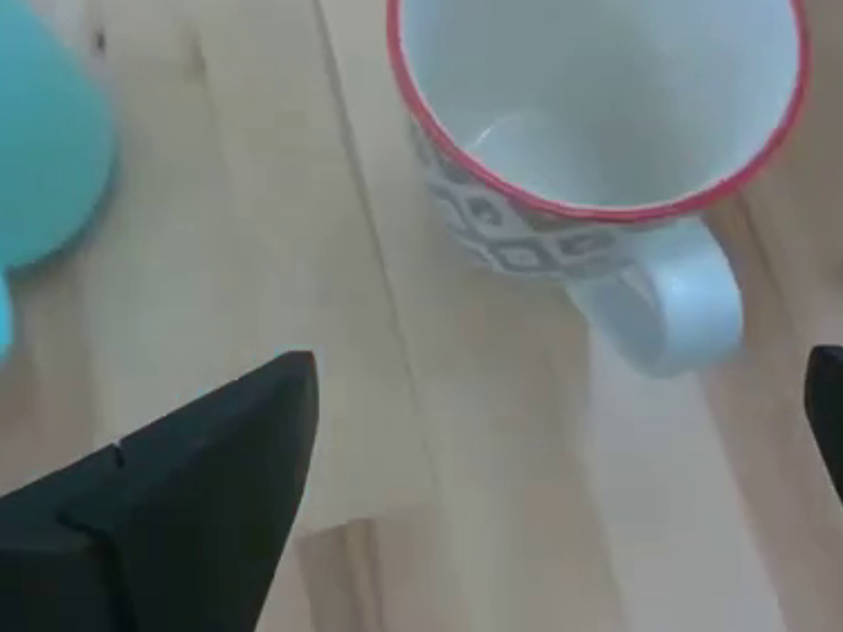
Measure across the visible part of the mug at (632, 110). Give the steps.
True size ~ 7.4 cm
Opposite edges: (389, 47), (774, 147)
Apparent size = sqrt((774 - 389)**2 + (147 - 47)**2) = 398 px
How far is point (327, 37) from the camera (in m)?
0.255
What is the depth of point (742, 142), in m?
0.142
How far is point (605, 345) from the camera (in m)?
0.230
